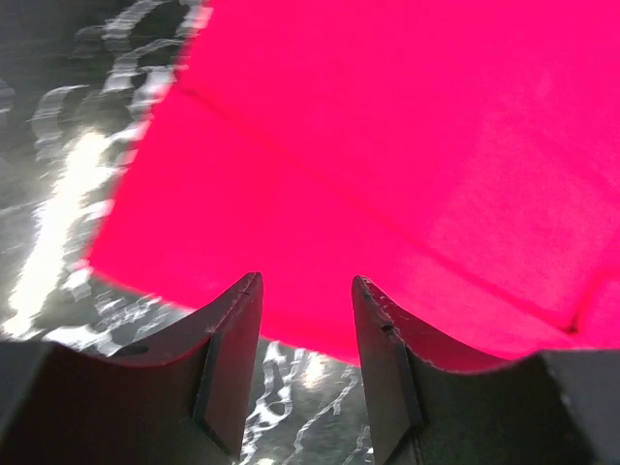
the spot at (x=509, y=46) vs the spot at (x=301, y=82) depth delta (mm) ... 38
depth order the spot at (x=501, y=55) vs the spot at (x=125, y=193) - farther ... spot at (x=501, y=55)
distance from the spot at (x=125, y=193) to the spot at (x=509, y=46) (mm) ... 269
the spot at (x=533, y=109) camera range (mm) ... 280
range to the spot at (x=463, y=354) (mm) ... 74
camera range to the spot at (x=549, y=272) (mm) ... 326
